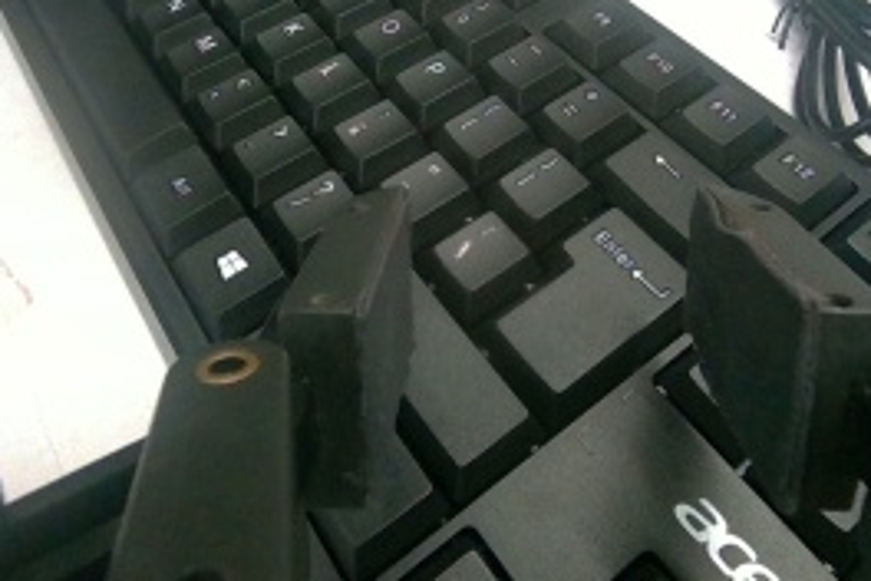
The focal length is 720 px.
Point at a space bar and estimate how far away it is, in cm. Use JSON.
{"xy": [130, 110], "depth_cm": 16.0}
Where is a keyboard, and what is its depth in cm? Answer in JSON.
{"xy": [305, 34], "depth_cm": 17.0}
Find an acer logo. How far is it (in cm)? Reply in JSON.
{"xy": [734, 556], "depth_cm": 10.4}
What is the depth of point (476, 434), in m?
0.113
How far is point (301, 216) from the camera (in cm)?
13.9
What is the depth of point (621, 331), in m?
0.122
